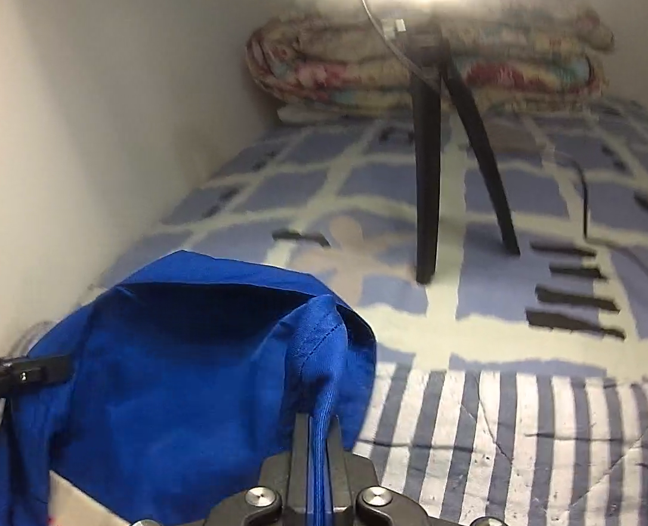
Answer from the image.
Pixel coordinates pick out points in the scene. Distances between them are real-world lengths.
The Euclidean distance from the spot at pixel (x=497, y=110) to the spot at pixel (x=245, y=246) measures 570 mm.
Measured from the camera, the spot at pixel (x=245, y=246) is 393 mm away.
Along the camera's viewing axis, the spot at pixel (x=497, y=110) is 632 mm out.
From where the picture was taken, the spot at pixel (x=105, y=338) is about 227 mm away.
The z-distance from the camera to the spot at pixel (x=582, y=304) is 234 mm.
